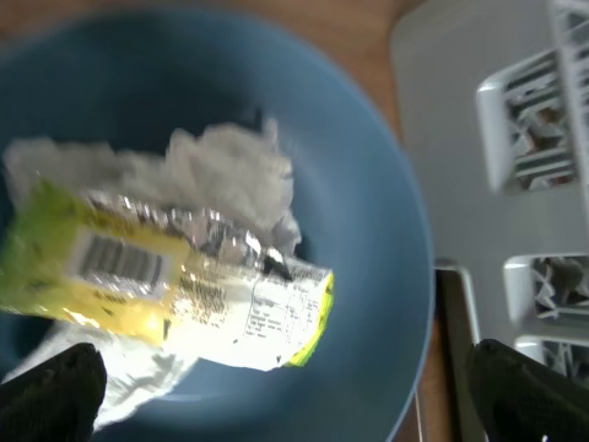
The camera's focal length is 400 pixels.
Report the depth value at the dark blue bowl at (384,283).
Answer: 0.194 metres.
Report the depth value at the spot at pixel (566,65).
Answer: 0.184 metres.
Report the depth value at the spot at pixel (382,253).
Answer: 0.197 metres.
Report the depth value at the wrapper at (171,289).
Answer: 0.139 metres.
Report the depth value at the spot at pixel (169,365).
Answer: 0.154 metres.
